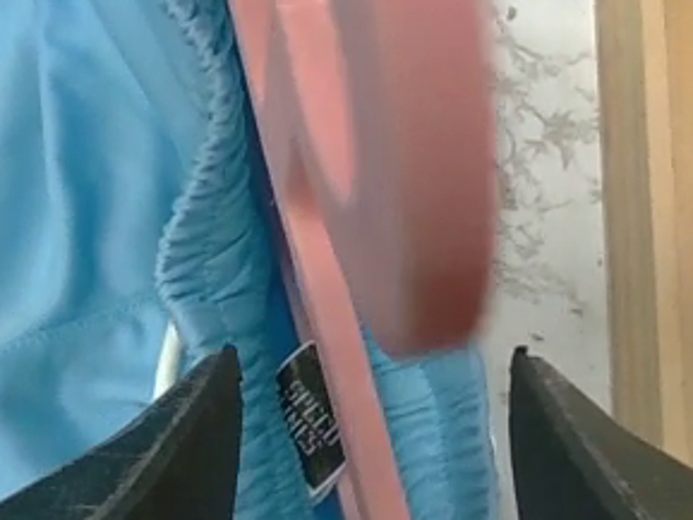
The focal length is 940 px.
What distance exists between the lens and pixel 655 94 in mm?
504

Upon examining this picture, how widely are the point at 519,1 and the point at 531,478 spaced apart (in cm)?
46.6

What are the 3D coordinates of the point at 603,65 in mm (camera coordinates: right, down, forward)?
(153, -115, 550)

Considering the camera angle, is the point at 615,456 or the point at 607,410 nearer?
the point at 615,456

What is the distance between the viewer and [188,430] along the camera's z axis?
11.3 cm

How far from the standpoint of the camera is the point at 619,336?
1.719ft

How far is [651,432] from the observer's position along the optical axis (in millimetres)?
490

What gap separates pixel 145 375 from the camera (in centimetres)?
29.8

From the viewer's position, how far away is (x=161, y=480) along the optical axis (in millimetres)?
99

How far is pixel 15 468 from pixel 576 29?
0.418 meters

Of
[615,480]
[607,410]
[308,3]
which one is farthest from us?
[607,410]

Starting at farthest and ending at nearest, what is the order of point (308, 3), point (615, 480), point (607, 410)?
point (607, 410)
point (308, 3)
point (615, 480)

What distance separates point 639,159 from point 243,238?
0.360 metres

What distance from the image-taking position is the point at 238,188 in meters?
0.200

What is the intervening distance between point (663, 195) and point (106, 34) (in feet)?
1.015

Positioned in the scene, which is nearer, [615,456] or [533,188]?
[615,456]

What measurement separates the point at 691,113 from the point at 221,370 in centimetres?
48.9

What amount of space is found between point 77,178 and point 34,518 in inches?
8.93

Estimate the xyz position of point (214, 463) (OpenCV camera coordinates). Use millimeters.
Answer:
(-17, 27, 125)

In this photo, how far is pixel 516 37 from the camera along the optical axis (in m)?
0.546

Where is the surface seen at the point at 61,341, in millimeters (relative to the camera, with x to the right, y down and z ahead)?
(-86, 25, 286)

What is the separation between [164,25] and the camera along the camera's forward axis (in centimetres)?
32.4

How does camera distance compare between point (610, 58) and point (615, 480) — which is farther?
point (610, 58)
